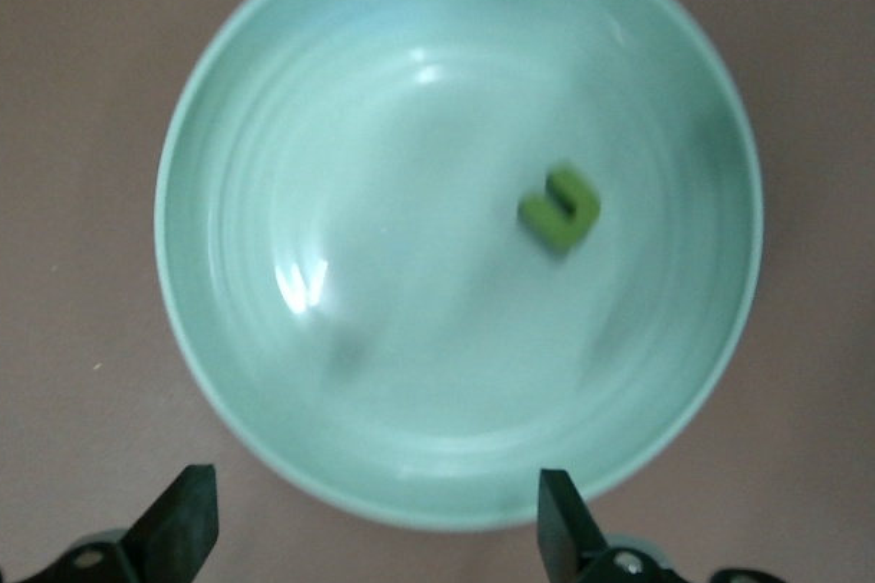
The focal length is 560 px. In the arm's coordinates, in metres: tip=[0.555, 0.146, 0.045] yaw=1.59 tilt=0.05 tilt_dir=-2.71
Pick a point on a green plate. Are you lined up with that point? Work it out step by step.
Green plate: at (316, 148)
Where the gripper would land: (390, 436)
Gap right in the image ≈ -0.024 m
Gap up in the image ≈ 0.103 m
Image right, in the arm's axes = (cos(yaw), sin(yaw)) = (cos(1.59), sin(1.59)) = (-0.019, 1.000)
Image up, in the arm's axes = (-sin(yaw), cos(yaw)) = (-1.000, -0.019)
Move = gap right × image right + gap up × image up = -0.024 × (-0.019, 1.000) + 0.103 × (-1.000, -0.019) = (-0.103, -0.026) m
Target = tip + move = (0.555, 0.146) + (-0.103, -0.026) = (0.452, 0.120) m
Distance to move = √((-0.103)² + (-0.026)²) = 0.106 m
Lined up (within 0.02 m)? 0.106 ≥ 0.02, so no
